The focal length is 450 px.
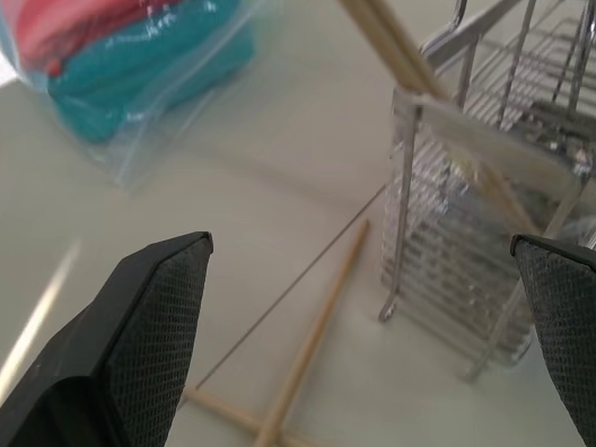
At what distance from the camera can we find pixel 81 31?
13.60 inches

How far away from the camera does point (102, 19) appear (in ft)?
1.133

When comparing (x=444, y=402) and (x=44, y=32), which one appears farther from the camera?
(x=44, y=32)

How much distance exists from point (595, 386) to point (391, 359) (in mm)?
169

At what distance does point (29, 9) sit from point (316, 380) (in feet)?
1.230

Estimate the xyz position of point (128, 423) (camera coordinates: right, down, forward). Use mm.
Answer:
(-23, 28, 63)

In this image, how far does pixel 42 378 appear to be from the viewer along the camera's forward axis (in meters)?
0.058

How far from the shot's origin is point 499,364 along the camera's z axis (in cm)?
22.4

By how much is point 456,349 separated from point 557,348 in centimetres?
15.9

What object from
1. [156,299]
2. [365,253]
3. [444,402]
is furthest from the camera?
[365,253]

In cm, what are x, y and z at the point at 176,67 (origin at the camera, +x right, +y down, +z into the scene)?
(-9.9, -12.8, 36.7)

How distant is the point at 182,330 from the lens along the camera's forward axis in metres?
0.083

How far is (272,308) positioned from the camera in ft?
0.856

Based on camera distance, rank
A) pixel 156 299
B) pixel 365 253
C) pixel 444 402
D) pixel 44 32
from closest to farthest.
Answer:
pixel 156 299 < pixel 444 402 < pixel 365 253 < pixel 44 32

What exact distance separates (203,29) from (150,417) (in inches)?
13.82

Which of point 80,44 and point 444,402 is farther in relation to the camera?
point 80,44

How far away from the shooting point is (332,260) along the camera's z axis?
27.8cm

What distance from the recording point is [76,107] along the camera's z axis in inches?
14.00

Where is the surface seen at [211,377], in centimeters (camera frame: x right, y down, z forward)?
(-4.5, 8.1, 23.7)

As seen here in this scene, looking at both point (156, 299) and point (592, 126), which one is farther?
point (592, 126)

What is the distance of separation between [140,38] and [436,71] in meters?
0.264

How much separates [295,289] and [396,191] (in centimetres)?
11.0

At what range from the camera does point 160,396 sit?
73mm
